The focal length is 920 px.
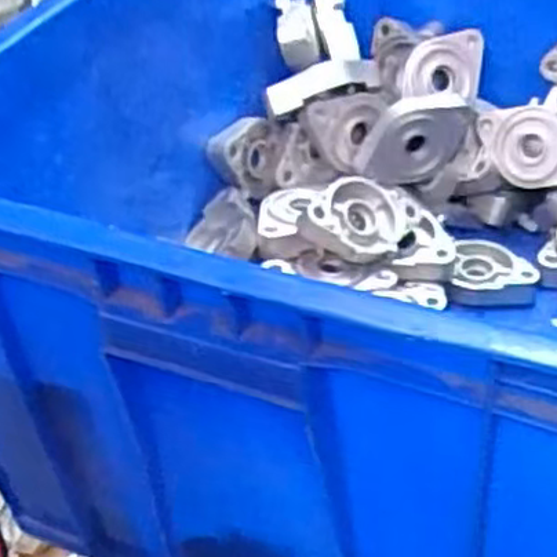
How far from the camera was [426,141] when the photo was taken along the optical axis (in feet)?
2.455

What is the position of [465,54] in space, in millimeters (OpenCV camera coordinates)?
(153, -182, 762)

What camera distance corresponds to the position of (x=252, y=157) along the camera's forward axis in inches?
30.68

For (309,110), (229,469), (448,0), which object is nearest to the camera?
(229,469)

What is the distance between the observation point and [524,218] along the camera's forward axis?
2.659ft

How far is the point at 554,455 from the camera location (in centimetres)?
33.7

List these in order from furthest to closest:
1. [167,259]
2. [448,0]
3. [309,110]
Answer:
[448,0] → [309,110] → [167,259]

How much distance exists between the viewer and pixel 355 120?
772mm

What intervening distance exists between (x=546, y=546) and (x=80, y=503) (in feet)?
0.972

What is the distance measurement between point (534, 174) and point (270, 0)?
25.5 cm

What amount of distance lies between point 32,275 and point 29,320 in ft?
0.117

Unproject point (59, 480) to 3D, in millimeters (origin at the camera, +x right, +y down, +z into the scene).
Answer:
(-130, 121, 552)

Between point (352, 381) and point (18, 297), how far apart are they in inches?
6.69

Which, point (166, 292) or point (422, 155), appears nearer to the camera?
point (166, 292)

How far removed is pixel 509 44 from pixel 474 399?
562 millimetres

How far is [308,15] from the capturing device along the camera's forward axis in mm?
765

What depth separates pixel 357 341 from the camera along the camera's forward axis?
361 millimetres

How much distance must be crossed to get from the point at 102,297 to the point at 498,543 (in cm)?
20.5

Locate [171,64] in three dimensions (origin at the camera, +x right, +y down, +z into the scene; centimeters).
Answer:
(-7.9, -15.9, 71.0)

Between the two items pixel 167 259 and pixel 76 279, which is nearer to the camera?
pixel 167 259

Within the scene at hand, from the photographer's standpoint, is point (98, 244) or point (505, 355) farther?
point (98, 244)

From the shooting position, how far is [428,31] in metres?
0.798

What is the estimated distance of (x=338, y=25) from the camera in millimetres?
769
